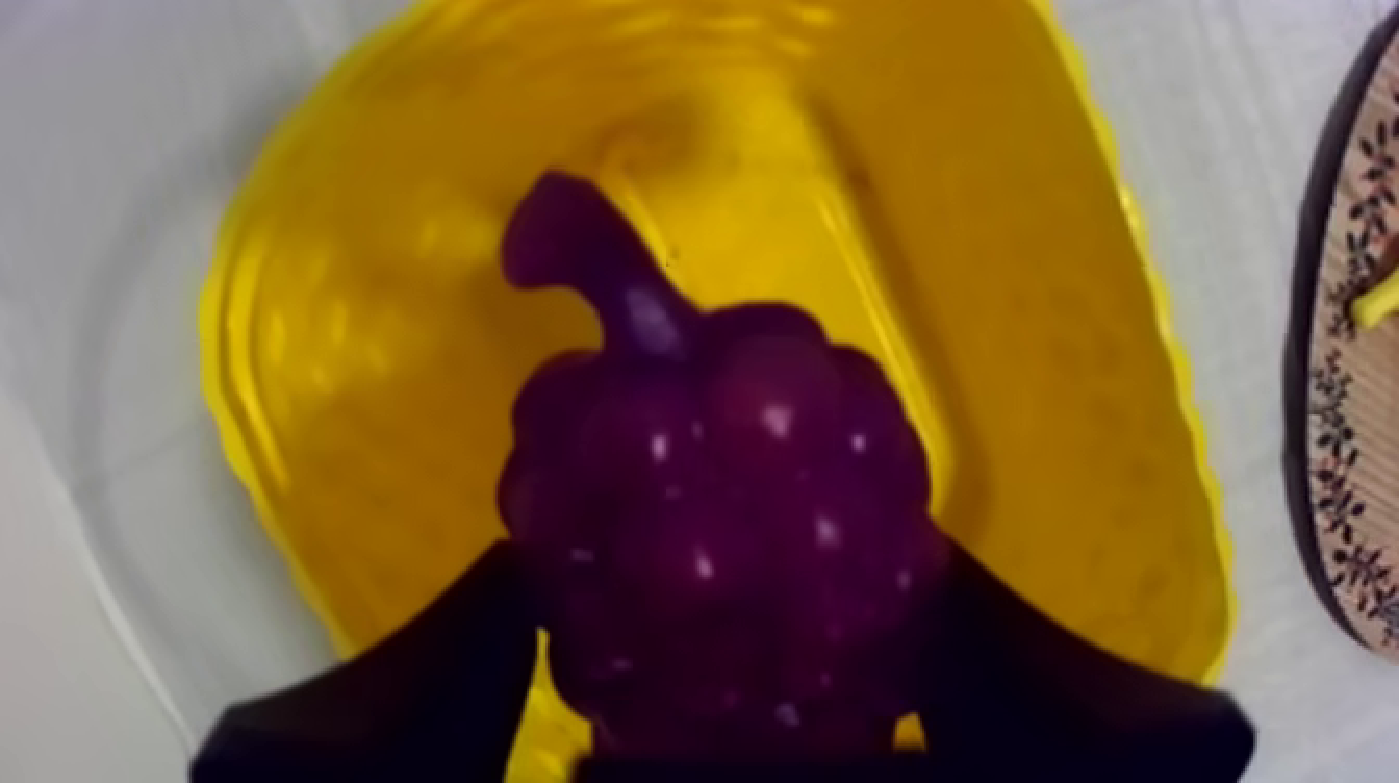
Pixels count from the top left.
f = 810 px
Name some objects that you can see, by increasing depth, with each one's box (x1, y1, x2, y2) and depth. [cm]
- yellow object: [202, 0, 1232, 679], 20.3 cm
- yellow object: [1351, 271, 1399, 329], 20.6 cm

